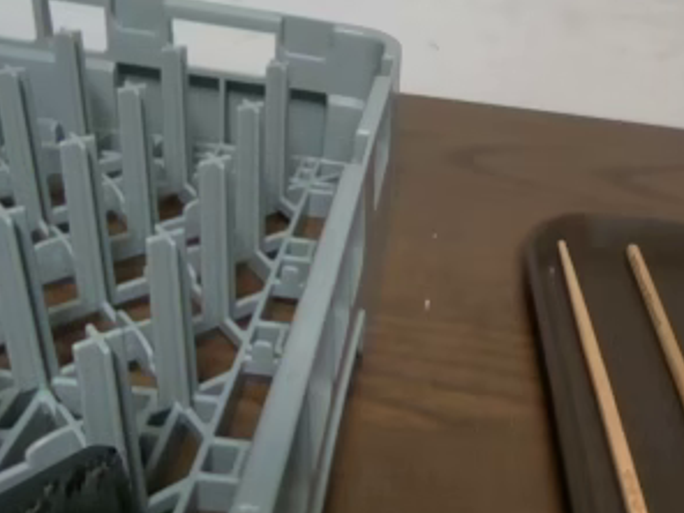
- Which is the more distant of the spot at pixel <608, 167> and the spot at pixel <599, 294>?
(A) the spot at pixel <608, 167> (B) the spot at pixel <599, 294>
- A
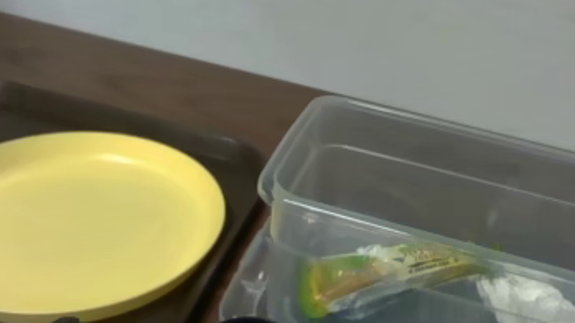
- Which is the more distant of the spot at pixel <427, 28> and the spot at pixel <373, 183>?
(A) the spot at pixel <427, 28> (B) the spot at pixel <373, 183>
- A
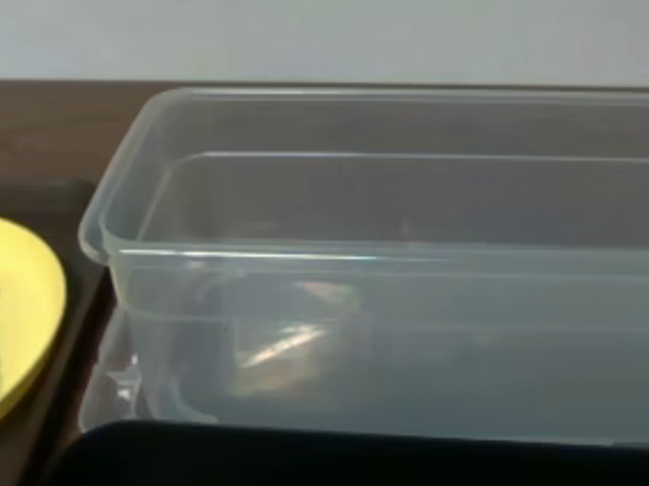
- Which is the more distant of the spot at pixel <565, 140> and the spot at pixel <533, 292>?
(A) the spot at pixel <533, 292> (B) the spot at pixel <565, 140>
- B
